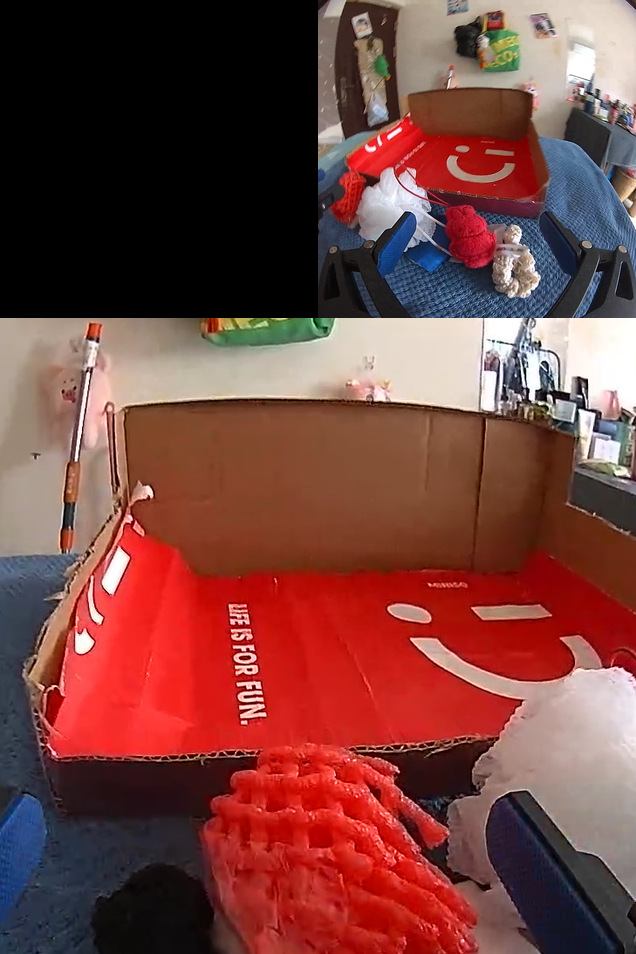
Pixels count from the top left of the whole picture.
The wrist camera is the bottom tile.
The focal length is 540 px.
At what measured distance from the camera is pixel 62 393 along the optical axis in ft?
3.615

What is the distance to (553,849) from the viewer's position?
0.085 m

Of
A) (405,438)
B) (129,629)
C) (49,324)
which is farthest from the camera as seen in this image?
(49,324)

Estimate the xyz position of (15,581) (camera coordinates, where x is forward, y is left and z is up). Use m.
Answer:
(0.390, 0.247, 0.046)

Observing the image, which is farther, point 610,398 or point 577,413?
point 610,398

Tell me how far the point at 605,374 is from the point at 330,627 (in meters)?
1.618

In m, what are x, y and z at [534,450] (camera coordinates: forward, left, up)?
(0.417, -0.188, 0.157)

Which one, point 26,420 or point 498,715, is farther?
point 26,420

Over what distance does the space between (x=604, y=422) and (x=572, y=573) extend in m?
1.262

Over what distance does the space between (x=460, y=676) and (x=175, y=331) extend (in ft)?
4.056

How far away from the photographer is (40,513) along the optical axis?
50.99 inches

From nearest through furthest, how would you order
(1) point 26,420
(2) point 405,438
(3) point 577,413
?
(2) point 405,438 < (1) point 26,420 < (3) point 577,413

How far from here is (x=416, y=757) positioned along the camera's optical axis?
0.183m

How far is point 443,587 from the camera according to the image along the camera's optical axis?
1.403ft

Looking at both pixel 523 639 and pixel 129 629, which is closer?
pixel 129 629

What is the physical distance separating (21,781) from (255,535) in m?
0.264

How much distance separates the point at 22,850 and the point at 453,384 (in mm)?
1522

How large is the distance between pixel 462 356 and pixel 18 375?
3.915ft

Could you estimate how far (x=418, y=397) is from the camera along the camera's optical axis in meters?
1.348

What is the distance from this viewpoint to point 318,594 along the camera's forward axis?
0.392 metres

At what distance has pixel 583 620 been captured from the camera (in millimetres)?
381

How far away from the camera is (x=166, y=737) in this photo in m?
0.223

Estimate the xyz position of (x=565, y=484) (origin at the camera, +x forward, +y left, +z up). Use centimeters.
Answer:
(41.8, -21.5, 12.9)
